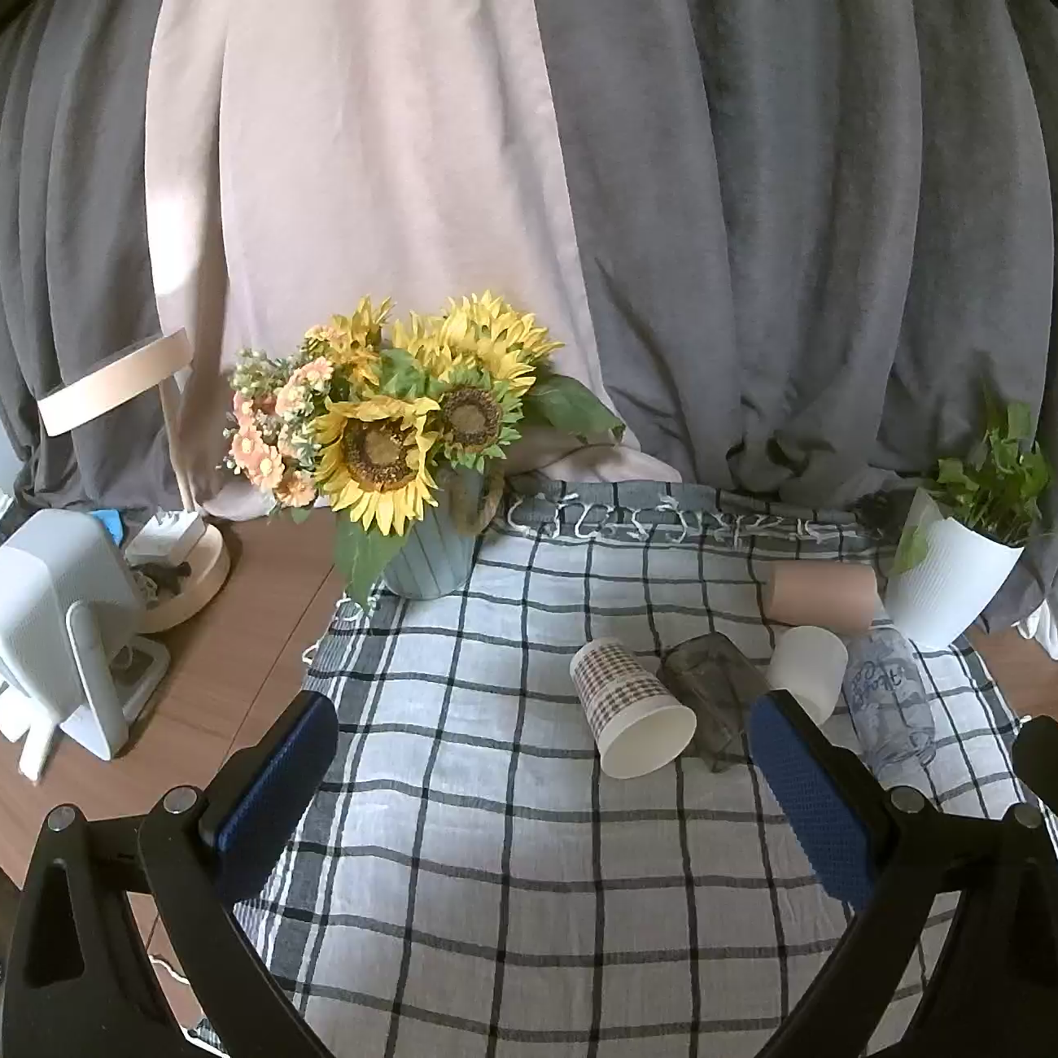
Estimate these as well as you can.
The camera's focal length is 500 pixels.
If the photo were rotated 90 degrees clockwise, would the plaid paper cup near <627, 703> appear above or below the green plant? above
If a divider were set up midway between the plaid paper cup near <627, 703> and the white cup near <810, 662>, which compartment would the white cup near <810, 662> end up in, from the camera's view: left or right? right
Suppose someone pokes the white cup near <810, 662> so it slides right in the picture; does it go away from the centre or toward the centre of the frame? away from the centre
